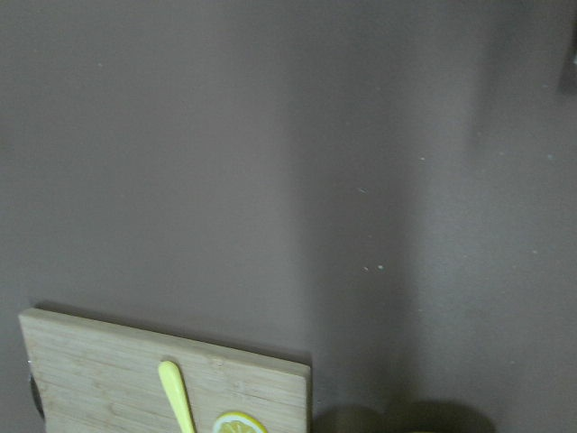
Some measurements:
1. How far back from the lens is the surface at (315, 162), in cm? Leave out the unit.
31.2
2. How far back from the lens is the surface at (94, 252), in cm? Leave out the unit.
41.5
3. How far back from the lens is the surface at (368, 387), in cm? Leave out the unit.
35.3
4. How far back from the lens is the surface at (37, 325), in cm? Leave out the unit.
44.9
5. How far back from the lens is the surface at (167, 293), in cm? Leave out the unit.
39.8
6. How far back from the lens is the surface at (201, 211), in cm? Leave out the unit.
35.8
